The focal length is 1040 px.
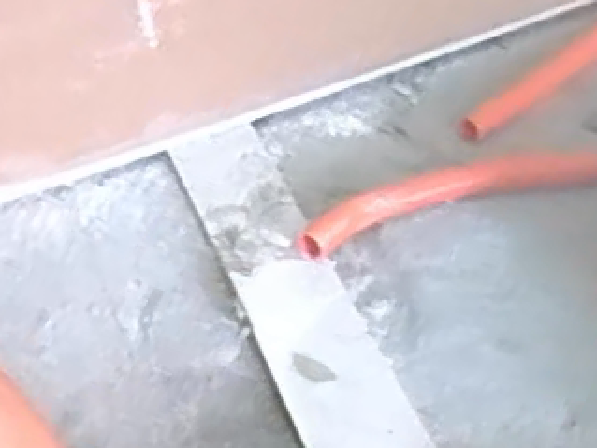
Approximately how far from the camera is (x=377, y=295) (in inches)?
25.26

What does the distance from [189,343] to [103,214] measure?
0.134 metres

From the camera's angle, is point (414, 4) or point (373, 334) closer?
point (373, 334)

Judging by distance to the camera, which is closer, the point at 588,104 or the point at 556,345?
the point at 556,345

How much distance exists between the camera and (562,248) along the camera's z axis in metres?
0.659

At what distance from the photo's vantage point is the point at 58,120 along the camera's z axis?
2.289 feet

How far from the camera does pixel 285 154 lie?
2.411 feet

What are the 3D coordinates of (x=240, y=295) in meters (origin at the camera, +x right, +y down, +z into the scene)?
(-0.035, 0.043, 0.637)

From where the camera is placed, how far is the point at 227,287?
0.644 m

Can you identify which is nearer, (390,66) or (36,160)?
(36,160)

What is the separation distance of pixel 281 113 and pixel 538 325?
25.2 cm

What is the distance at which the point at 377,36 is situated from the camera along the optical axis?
2.499 feet

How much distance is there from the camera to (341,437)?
55.6 centimetres

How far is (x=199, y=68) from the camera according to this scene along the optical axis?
0.709 m

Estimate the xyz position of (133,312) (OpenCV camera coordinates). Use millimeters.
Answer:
(-102, 55, 646)

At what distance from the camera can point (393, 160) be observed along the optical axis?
728 mm

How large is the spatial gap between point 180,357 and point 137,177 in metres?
0.165

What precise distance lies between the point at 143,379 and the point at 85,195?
0.549ft

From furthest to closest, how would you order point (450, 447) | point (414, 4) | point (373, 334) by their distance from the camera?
point (414, 4) > point (373, 334) > point (450, 447)

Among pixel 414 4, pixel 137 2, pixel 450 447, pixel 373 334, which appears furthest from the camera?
pixel 414 4

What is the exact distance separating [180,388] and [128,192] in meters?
0.174

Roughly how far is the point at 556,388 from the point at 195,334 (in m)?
0.213

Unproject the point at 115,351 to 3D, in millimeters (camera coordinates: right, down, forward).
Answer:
(-111, 77, 628)
